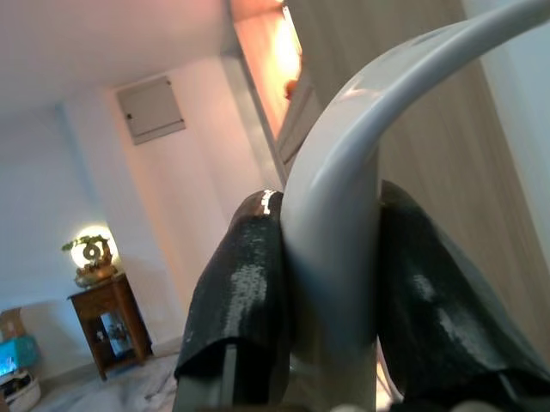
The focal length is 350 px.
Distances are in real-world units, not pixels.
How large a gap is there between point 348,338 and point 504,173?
1012 millimetres

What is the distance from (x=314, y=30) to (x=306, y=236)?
999mm

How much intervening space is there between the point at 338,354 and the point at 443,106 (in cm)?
95.5

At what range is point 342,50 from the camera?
94.2 cm

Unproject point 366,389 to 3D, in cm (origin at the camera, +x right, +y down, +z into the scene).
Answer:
(2.0, 4.2, 7.7)

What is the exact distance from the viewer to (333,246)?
64 mm

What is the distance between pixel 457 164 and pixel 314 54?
477 millimetres

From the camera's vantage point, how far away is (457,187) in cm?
90.0

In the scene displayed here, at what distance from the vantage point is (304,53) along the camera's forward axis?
0.96 metres

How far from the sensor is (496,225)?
2.981 ft

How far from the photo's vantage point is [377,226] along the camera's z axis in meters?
0.07

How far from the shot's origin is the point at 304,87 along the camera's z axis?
1.05 meters

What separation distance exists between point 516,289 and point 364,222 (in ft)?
3.56

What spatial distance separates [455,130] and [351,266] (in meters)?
0.96

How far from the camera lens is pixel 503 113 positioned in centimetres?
88.6

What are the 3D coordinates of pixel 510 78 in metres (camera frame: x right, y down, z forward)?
(0.566, -0.295, 0.842)

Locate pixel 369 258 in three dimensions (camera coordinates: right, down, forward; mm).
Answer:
(18, 11, 66)

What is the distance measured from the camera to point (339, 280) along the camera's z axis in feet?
0.22
